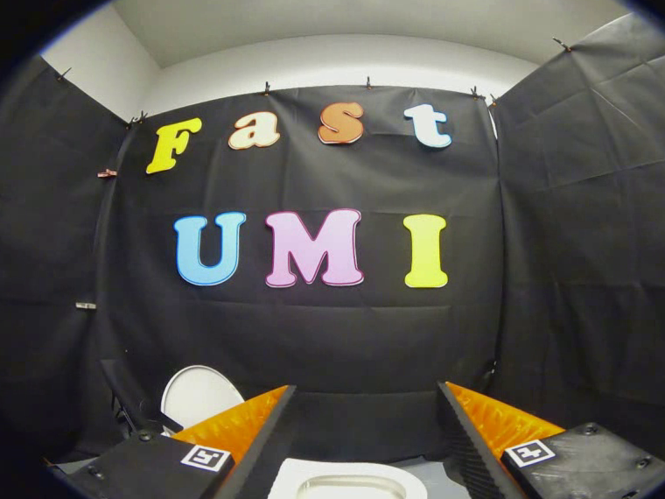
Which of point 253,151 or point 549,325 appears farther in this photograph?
point 253,151

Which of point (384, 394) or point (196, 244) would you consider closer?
point (384, 394)

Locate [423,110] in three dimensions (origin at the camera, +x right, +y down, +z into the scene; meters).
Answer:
(0.397, -0.745, 1.105)

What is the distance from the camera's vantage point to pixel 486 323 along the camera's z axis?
950mm

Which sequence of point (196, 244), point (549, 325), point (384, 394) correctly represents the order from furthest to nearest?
point (196, 244) → point (384, 394) → point (549, 325)

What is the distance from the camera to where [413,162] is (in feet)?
3.52

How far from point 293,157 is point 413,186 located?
51.4 centimetres

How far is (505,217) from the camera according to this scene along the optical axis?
0.99 meters

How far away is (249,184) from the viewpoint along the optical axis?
3.662ft

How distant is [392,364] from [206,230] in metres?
0.96

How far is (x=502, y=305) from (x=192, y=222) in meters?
1.35

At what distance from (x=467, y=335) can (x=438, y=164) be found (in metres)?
0.81

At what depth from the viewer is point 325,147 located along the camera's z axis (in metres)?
1.12

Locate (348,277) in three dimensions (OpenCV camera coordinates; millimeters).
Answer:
(58, 119, 1026)

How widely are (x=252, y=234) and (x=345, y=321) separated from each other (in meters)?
0.52

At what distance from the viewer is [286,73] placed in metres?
1.37

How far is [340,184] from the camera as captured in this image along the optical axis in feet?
3.57

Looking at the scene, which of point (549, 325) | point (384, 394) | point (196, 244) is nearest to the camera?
point (549, 325)

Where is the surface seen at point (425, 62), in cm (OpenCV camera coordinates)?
(58.9, -153.5, 147.4)

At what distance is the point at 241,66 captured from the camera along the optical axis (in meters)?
1.43

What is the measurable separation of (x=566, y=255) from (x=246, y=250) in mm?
1152

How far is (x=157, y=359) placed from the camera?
102.7 centimetres

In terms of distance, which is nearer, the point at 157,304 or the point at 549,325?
the point at 549,325
